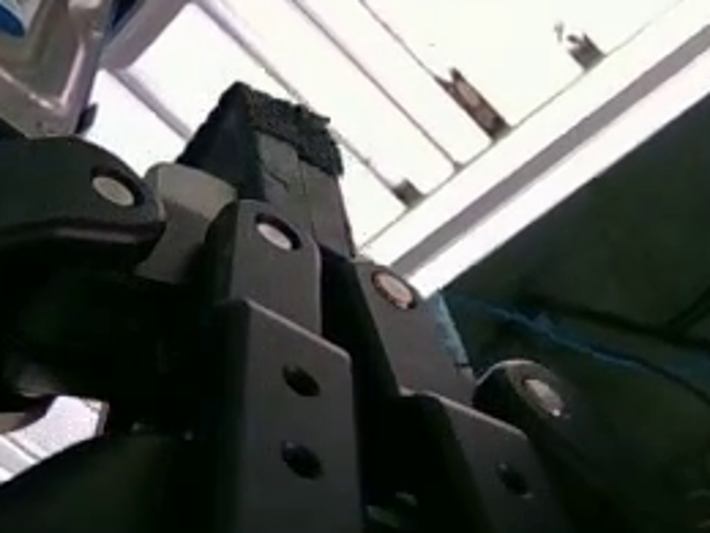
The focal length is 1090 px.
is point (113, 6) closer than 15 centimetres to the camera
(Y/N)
N.

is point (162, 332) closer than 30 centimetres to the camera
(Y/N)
Y.

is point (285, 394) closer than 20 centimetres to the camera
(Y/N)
Y.

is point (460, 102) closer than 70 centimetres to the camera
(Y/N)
Y.

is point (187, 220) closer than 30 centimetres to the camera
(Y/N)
Y.

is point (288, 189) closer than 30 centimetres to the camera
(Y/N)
Y.

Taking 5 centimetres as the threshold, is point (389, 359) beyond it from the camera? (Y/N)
Y.

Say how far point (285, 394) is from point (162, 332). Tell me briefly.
About 2.5 centimetres apart.

